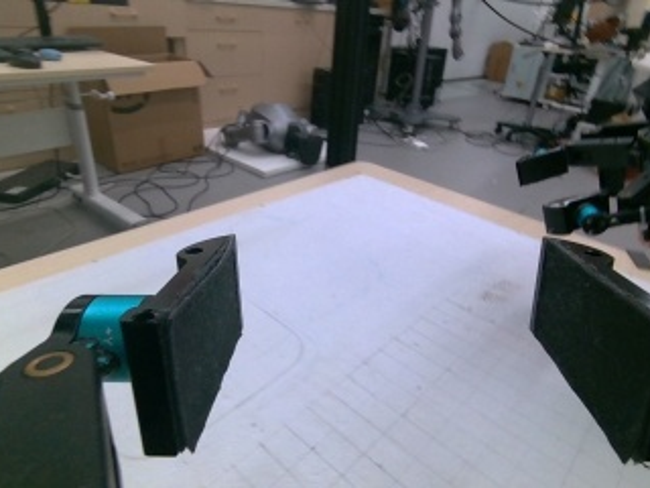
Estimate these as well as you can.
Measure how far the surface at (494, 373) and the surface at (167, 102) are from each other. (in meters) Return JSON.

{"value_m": 2.37}

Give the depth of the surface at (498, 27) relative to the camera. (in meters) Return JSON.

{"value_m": 4.73}

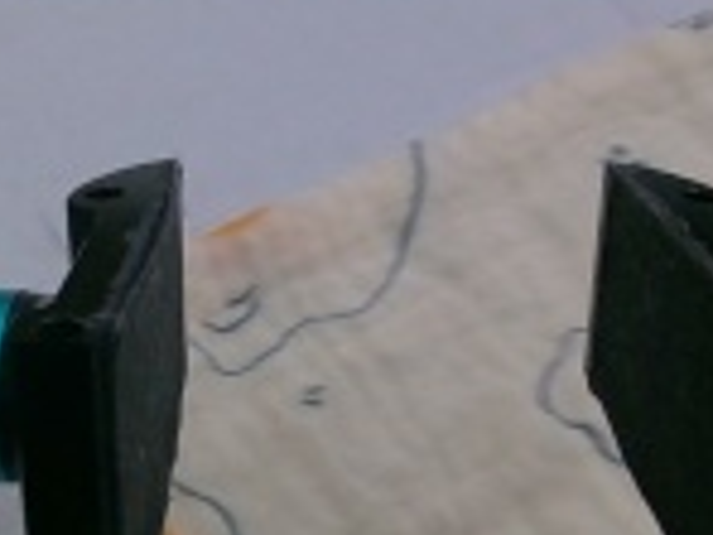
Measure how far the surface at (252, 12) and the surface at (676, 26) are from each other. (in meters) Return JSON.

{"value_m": 0.10}

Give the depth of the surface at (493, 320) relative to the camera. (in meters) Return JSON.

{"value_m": 0.18}

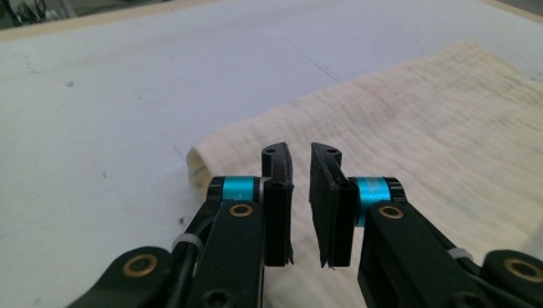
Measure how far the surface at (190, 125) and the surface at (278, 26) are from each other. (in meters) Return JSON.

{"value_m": 0.17}

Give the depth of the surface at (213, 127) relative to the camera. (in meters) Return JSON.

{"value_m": 0.19}

